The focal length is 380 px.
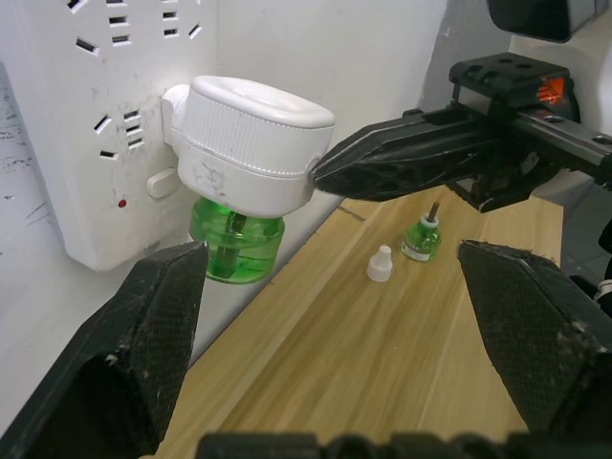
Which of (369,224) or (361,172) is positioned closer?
(361,172)

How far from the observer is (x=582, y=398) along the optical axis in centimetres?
6.2

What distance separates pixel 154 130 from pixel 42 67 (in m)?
0.055

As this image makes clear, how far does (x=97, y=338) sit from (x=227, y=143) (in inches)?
3.82

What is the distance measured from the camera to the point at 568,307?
0.216ft

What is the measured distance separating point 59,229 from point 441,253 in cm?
41.0

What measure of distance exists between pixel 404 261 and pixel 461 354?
0.129m

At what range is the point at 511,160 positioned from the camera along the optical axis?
5.88 inches

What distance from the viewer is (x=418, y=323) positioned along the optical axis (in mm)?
386

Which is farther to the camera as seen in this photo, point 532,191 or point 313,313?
point 313,313

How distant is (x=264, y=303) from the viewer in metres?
0.397

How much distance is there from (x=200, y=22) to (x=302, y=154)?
0.096 m

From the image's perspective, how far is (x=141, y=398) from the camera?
0.207 feet

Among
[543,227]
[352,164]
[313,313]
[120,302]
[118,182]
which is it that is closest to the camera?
[120,302]

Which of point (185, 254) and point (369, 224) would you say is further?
point (369, 224)

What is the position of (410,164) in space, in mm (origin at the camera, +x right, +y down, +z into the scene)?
(37, -22, 135)

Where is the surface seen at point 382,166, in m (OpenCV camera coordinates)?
(0.027, -0.021, 0.133)

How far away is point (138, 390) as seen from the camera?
0.062 meters

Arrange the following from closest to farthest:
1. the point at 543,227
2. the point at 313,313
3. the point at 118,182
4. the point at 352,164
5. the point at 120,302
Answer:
the point at 120,302
the point at 352,164
the point at 118,182
the point at 313,313
the point at 543,227

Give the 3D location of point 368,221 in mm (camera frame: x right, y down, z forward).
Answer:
(84, -6, 513)

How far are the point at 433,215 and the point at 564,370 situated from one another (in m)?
0.390

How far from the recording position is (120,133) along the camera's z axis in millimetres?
166

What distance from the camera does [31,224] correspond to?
170 millimetres
